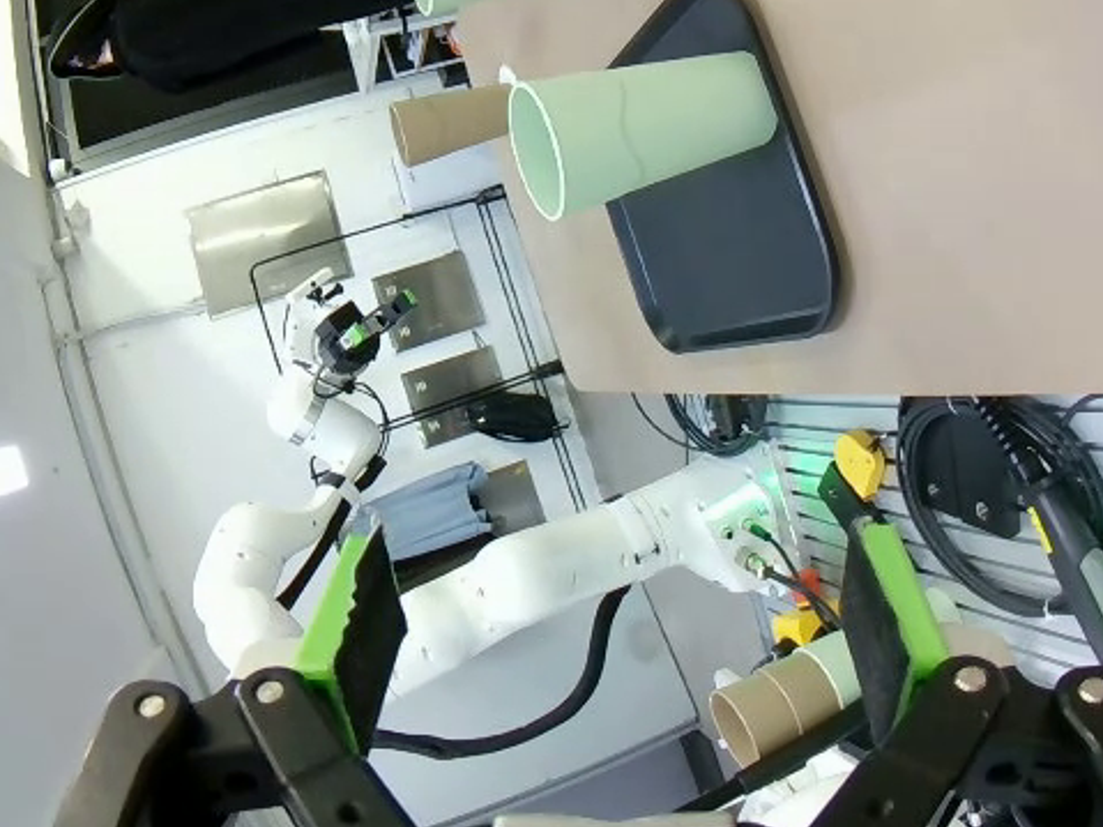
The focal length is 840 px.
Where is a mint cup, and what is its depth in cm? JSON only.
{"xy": [595, 137], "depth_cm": 47.1}
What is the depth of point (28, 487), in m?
2.61
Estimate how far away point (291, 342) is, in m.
1.14
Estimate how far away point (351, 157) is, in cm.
416.4
